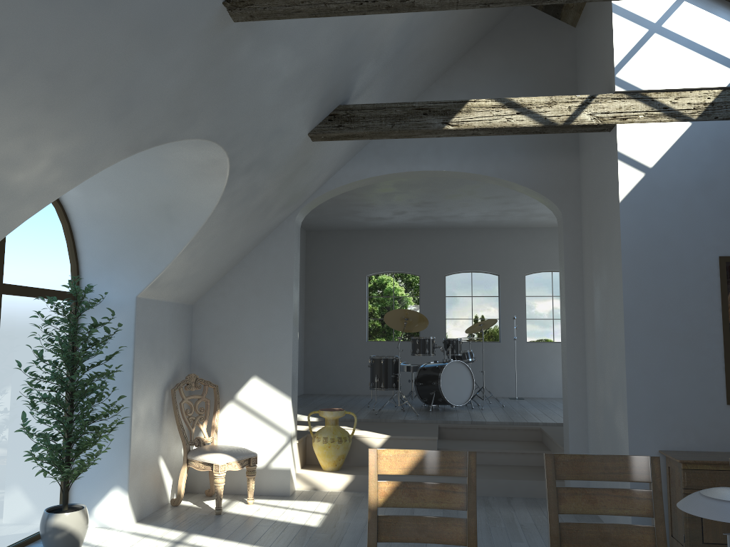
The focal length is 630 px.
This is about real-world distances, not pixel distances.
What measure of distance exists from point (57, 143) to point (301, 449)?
4303mm

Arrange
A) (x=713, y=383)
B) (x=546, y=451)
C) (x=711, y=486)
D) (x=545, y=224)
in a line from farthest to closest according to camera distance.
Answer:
(x=545, y=224), (x=546, y=451), (x=713, y=383), (x=711, y=486)

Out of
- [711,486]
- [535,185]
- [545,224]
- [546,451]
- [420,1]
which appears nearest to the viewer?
[420,1]

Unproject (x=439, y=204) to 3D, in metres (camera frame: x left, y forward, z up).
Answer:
(-1.09, 9.21, 1.01)

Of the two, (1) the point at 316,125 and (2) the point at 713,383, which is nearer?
(2) the point at 713,383

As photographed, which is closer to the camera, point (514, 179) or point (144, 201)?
point (144, 201)

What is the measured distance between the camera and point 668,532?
438 cm

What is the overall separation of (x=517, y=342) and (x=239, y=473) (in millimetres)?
6217

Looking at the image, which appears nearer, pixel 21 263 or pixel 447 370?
pixel 21 263

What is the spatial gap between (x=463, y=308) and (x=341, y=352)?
2.29 meters

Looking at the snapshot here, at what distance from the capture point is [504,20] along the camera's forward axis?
6209 mm

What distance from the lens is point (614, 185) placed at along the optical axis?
477cm

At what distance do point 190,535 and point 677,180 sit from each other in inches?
176

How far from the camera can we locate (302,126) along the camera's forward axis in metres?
4.83

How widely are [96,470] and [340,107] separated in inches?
137

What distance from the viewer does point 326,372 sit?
11.2 meters

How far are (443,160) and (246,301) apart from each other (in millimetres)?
2368

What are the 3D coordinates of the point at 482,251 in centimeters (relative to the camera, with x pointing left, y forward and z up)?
(-206, 1113, 40)

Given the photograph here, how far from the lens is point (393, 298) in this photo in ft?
37.2

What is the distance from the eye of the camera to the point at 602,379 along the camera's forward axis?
5179 mm

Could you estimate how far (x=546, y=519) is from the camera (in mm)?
5242

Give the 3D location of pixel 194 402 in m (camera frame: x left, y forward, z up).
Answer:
(1.66, 6.18, -1.27)

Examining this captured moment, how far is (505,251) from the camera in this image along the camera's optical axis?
36.4 ft
